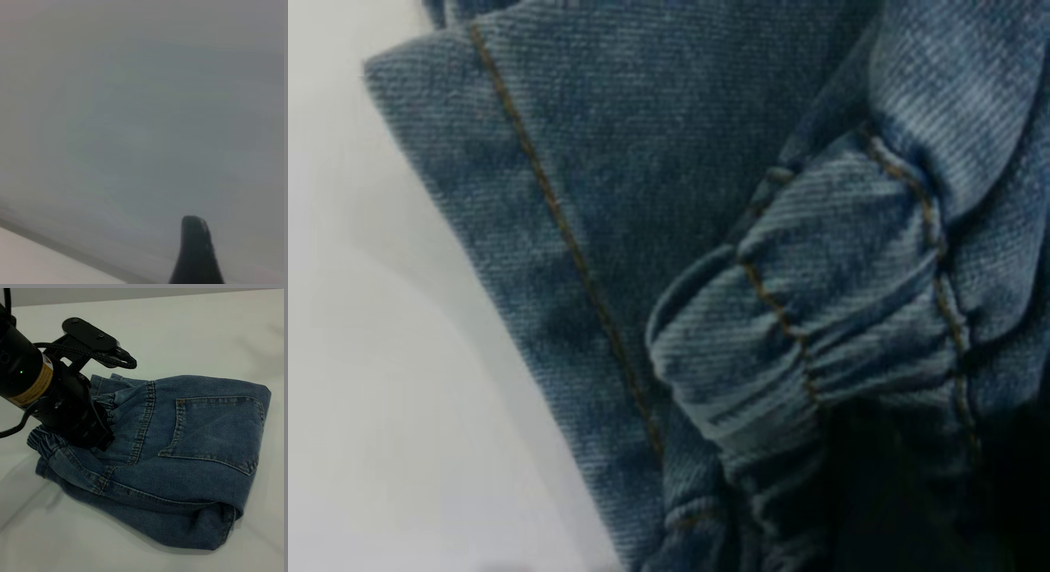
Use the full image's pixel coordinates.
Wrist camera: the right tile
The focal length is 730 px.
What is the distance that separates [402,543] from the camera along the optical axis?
14.3cm

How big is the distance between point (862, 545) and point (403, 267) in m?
0.097

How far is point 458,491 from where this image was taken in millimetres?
143

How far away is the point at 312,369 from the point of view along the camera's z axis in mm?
139

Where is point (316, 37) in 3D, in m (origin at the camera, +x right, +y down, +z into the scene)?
(-0.066, -0.047, 0.135)

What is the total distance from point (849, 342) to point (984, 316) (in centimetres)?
2.2

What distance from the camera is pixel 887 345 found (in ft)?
0.369

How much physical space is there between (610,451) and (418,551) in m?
0.048

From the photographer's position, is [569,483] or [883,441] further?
[569,483]

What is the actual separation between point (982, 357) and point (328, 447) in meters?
0.119

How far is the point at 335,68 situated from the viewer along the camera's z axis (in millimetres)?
135

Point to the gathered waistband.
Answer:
(823, 345)

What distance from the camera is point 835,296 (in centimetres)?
10.9

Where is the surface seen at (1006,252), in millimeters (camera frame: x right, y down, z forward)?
(50, -6, 111)

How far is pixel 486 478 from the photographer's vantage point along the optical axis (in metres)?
0.144

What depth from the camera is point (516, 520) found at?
14.5cm
